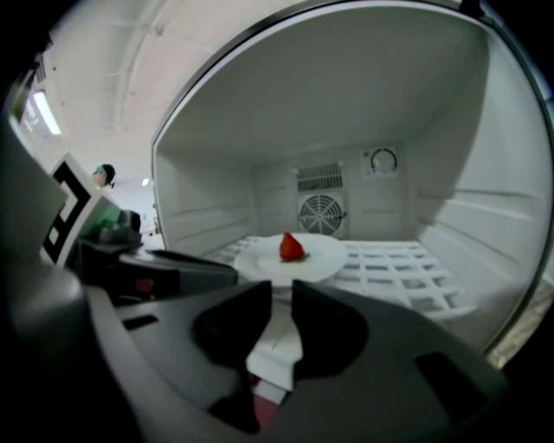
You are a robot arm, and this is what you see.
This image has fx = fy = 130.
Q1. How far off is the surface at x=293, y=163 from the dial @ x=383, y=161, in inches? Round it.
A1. 7 inches

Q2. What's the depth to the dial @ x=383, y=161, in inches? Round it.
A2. 7 inches

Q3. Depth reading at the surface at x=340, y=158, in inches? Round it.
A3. 8 inches

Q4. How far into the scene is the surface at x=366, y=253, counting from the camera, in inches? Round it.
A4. 6 inches

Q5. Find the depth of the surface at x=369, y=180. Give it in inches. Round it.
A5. 8 inches

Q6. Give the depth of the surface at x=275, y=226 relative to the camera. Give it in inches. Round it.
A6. 12 inches

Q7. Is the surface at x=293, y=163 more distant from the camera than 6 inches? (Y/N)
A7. Y

